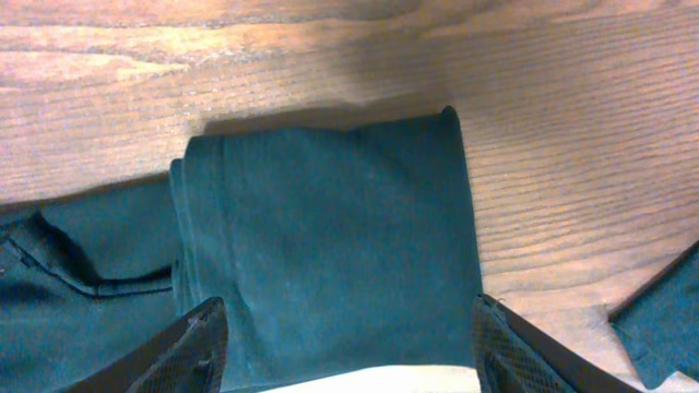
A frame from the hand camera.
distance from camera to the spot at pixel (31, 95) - 20.6 centimetres.
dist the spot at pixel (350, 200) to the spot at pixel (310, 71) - 8.0 centimetres.
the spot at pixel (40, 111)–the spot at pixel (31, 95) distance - 1.0 centimetres.
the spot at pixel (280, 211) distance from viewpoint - 19.2 centimetres.
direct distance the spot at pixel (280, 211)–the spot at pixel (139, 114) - 10.5 centimetres.
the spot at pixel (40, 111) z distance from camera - 20.7 centimetres.
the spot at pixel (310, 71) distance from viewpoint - 20.8 centimetres.
